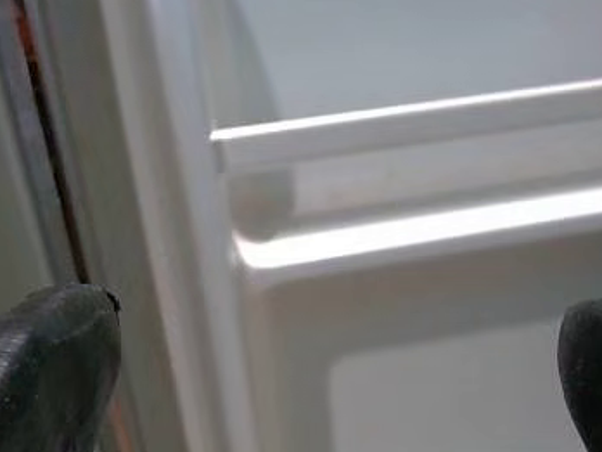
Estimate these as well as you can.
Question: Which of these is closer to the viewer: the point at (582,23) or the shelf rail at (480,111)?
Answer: The shelf rail at (480,111).

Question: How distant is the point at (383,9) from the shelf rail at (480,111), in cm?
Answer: 8.1 cm.

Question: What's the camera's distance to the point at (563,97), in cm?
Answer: 25.7 cm.

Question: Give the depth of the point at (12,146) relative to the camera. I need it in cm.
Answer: 30.6 cm.

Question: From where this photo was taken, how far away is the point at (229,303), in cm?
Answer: 25.2 cm.

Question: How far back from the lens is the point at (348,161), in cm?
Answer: 27.1 cm.

